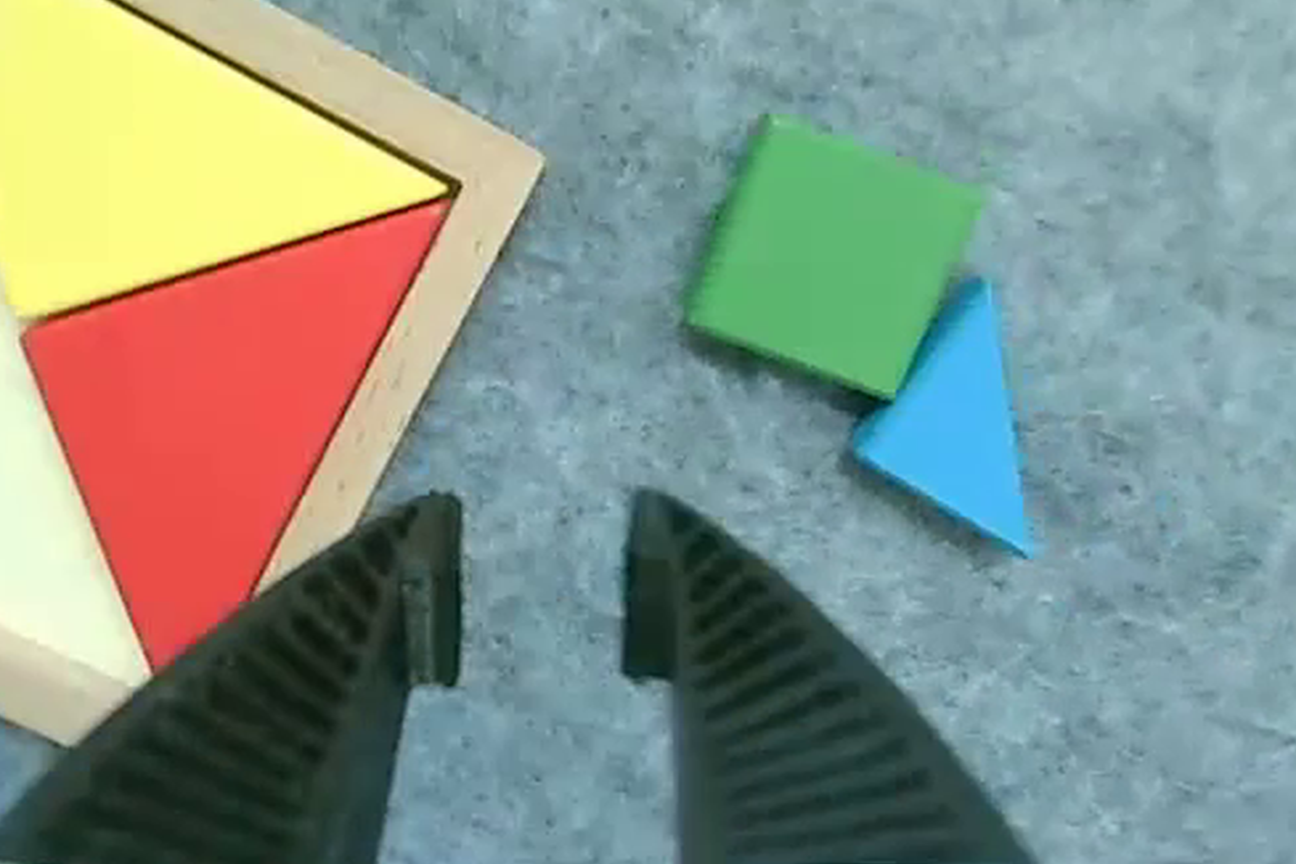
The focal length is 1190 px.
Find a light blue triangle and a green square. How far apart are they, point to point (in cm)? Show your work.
Light blue triangle: pixel (952, 428), depth ≈ 18.6 cm
Green square: pixel (830, 255), depth ≈ 17.9 cm
Offset across the image ≈ 3.3 cm
Depth offset = 18.6 − 17.9 = 0.7 cm
Distance = √(offset across the image² + depth offset²) = √(3.3² + 0.7²) = 3.4 cm
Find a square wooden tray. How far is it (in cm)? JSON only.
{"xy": [197, 9], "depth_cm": 17.4}
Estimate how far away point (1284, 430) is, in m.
0.197
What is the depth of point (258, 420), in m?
0.183
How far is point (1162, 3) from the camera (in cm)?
18.6
